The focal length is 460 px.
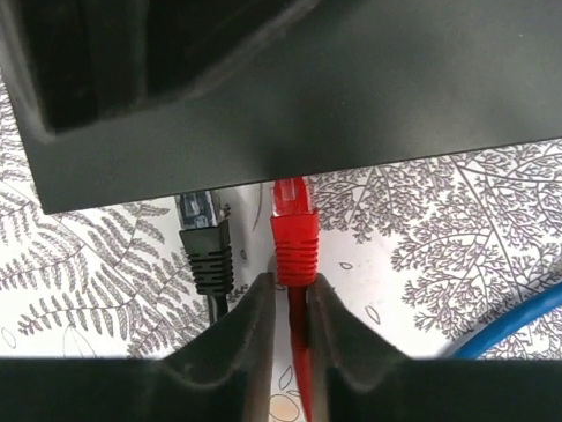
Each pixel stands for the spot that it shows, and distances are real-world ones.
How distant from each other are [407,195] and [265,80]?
2.28 inches

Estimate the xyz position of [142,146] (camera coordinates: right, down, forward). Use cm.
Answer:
(-3.7, -1.7, 12.2)

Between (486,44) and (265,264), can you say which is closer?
(486,44)

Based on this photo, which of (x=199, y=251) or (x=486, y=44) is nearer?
(x=486, y=44)

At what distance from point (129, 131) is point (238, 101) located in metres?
0.030

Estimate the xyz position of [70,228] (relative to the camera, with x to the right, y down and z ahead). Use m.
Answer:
(-0.074, 0.006, 0.162)

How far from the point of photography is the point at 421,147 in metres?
0.112

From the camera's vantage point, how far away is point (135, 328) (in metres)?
0.168

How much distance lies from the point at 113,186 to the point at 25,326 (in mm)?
88

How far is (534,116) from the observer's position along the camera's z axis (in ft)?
0.342

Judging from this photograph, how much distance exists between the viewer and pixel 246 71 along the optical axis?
0.113 meters

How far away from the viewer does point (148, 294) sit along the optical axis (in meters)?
0.163

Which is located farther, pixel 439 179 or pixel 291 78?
pixel 439 179

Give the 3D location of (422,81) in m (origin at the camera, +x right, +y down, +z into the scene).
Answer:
(0.034, -0.031, 0.107)

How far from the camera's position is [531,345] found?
0.145 m

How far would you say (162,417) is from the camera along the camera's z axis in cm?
3.9

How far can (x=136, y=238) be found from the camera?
159mm

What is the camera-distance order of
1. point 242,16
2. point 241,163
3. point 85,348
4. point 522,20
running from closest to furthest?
point 242,16, point 522,20, point 241,163, point 85,348

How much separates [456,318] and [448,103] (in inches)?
2.94

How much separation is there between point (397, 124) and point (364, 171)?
1.22 inches

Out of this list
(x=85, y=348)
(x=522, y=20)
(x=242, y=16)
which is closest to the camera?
(x=242, y=16)

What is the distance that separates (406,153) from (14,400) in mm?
99

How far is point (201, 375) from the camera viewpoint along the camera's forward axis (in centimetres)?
7.0
